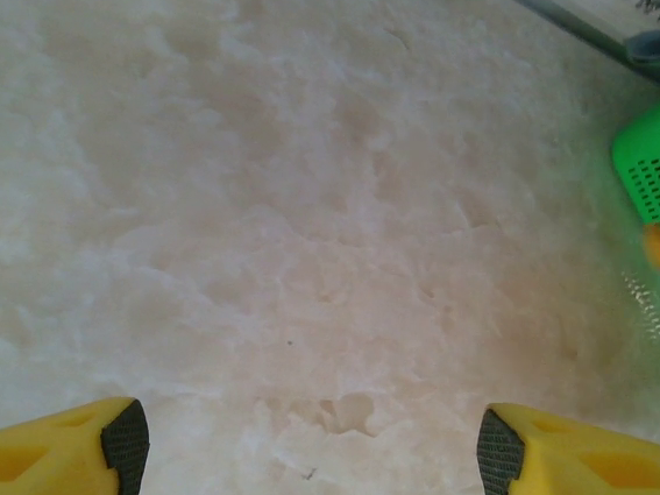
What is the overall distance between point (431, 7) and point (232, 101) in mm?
226

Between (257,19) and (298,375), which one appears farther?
(257,19)

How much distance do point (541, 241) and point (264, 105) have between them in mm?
267

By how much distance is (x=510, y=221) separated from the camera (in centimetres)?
40.3

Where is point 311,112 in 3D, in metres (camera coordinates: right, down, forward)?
(-0.014, -0.100, 0.342)

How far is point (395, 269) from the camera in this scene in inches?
13.42

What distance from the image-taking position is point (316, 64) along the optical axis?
0.355 meters

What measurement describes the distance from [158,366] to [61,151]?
5.45 inches

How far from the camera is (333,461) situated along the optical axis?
28.7cm

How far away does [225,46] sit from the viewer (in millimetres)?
325

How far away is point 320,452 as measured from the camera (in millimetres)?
286

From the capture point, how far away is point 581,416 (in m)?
0.385

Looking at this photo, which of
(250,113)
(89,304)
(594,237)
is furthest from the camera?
(594,237)

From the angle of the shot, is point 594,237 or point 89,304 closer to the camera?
point 89,304

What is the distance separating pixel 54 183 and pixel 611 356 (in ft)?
1.519

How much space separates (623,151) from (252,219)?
1.261 ft

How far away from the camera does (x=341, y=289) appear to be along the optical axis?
31.9 centimetres

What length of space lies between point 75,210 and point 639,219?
51.6 centimetres

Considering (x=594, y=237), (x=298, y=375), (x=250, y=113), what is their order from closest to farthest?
(x=298, y=375) < (x=250, y=113) < (x=594, y=237)

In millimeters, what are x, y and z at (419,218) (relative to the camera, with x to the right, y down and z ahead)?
(70, -23, 362)

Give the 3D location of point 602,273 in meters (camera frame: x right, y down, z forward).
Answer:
(0.255, 0.024, 0.437)

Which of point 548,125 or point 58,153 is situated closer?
point 58,153

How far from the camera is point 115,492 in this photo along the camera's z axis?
0.261 feet
